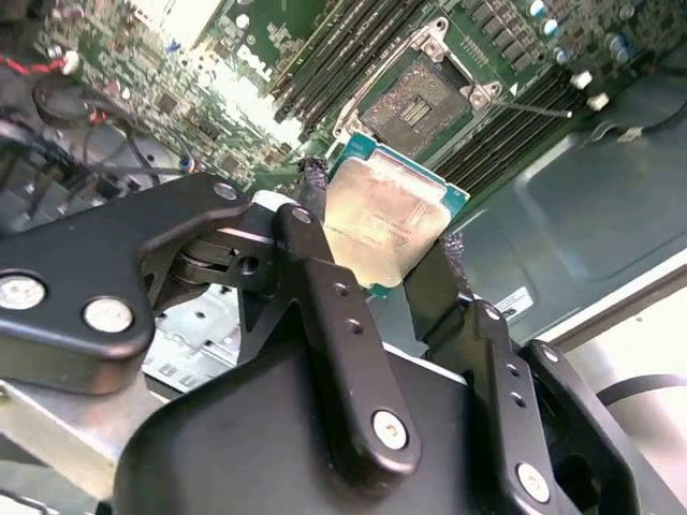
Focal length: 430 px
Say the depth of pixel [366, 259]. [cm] 15.2
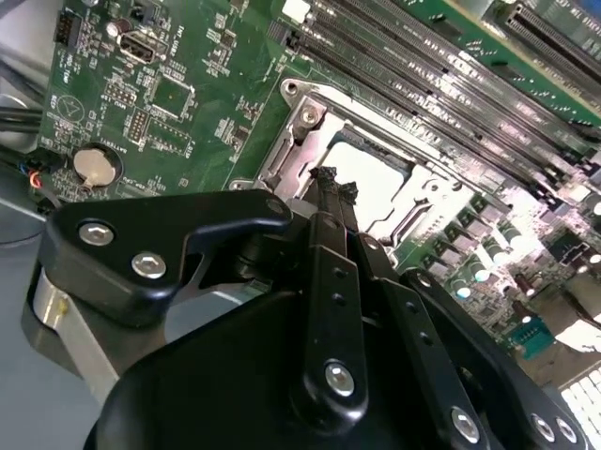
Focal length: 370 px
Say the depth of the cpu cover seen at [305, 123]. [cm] 16.4
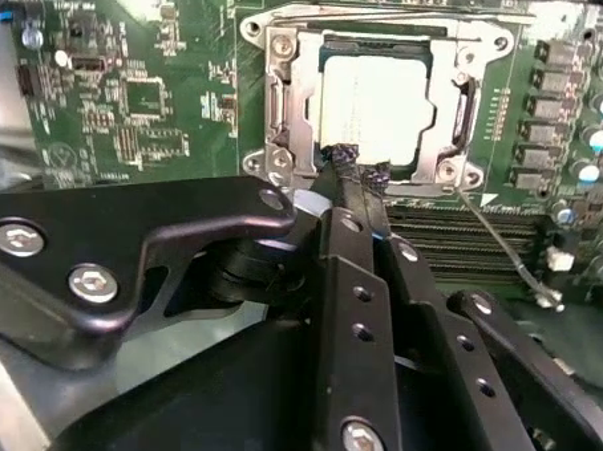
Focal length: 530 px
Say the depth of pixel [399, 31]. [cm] 19.5
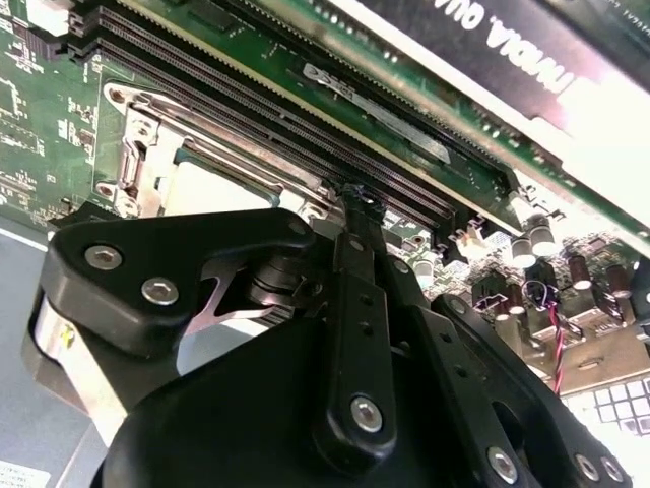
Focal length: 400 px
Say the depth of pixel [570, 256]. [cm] 15.9
